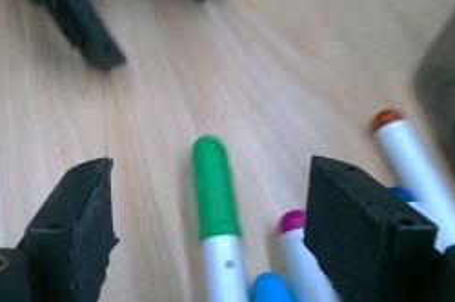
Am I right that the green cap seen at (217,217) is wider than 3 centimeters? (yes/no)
No.
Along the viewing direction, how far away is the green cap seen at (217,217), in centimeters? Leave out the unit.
15.4
